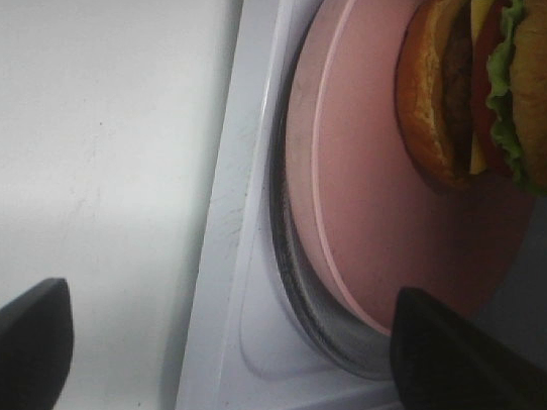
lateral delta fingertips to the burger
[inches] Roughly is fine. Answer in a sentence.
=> Seen from the wrist camera, the burger is offset from the fingertips by 4 inches right.
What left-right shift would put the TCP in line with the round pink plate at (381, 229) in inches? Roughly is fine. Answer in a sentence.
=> Lining my fingers up with the round pink plate takes a sideways move of 3 inches right.
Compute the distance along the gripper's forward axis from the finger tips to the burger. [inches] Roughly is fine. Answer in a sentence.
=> Projected onto the approach axis, the distance from the fingertips to the burger comes to 5 inches.
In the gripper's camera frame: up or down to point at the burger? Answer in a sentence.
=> Aiming the end effector at the burger requires, in the camera image, a move up.
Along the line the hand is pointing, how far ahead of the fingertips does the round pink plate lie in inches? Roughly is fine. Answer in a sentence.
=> Counting only the direction the gripper points, the round pink plate is ahead of the jaw tips by 5 inches.
